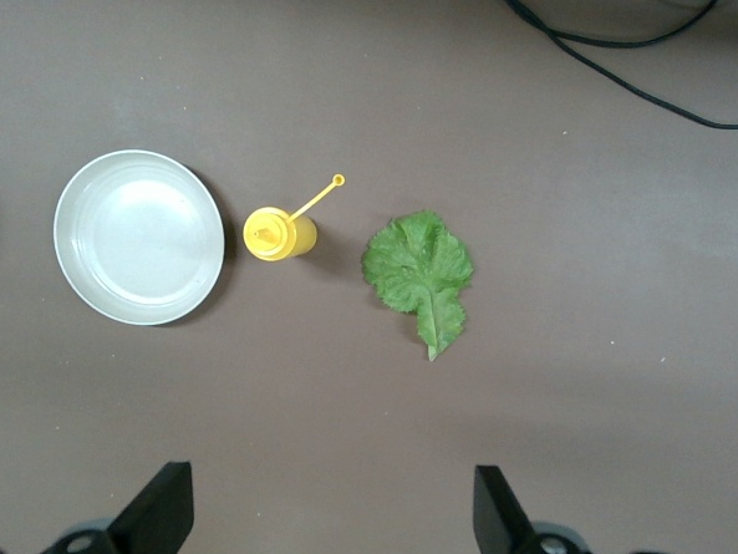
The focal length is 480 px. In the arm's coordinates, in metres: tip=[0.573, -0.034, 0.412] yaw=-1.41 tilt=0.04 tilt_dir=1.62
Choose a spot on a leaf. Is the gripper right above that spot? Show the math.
Leaf: pixel (417, 264)
Where the gripper would land: (369, 312)
Gap right in the image ~ 0.056 m
Gap up in the image ~ 0.057 m
Image right, in the arm's axes = (cos(yaw), sin(yaw)) = (cos(-1.41), sin(-1.41)) = (0.160, -0.987)
Image up, in the arm's axes = (-sin(yaw), cos(yaw)) = (0.987, 0.160)
Move = gap right * image right + gap up * image up = 0.056 * (0.160, -0.987) + 0.057 * (0.987, 0.160) = (0.065, -0.046) m
New position = tip + move = (0.573, -0.034) + (0.065, -0.046) = (0.638, -0.080) m
Distance to move = sqrt(0.065**2 + (-0.046)**2) = 0.080 m
Lined up (within 0.02 m)? 0.080 >= 0.02, so no
